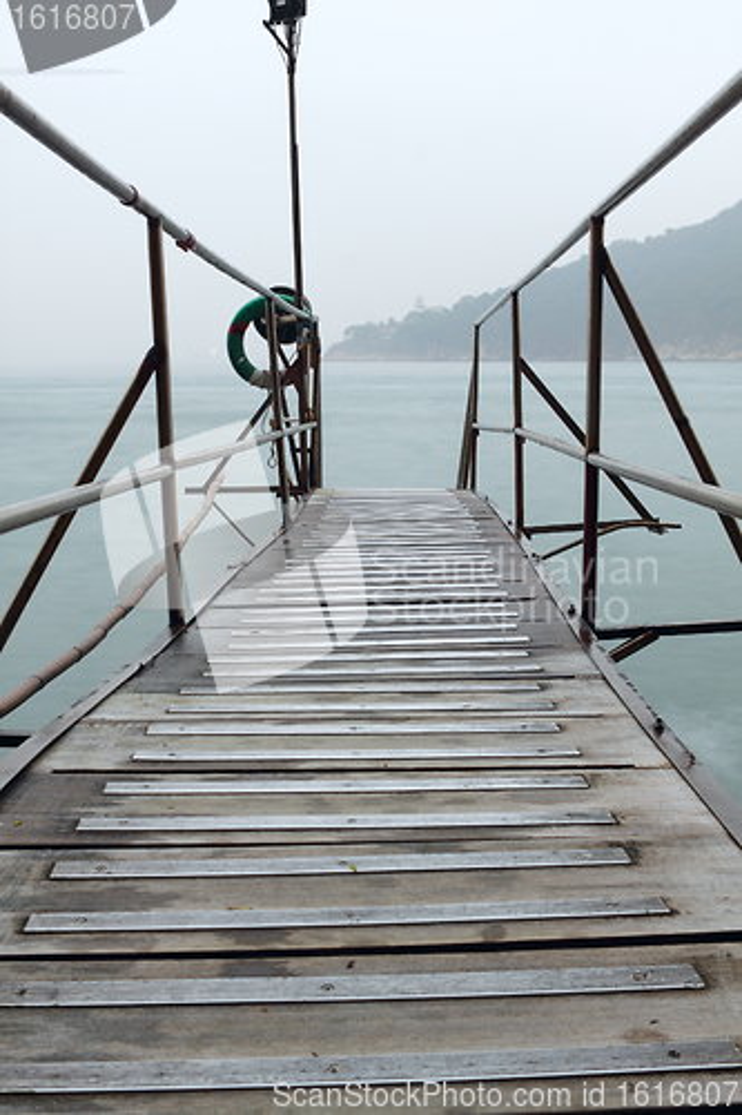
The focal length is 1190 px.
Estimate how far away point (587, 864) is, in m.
2.71
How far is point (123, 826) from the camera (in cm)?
279.8
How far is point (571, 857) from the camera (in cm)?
272.6
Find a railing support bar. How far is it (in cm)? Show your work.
Pixel: (166, 422)
Edges: (152, 221), (174, 627)
Size in the image = √((174 - 152)² + (627 - 221)²) = 407 px
Real size ≈ 119.0 cm
Depth = focal length · real size / size in the image = 1190 · 119.0 / 407 = 347.9 cm
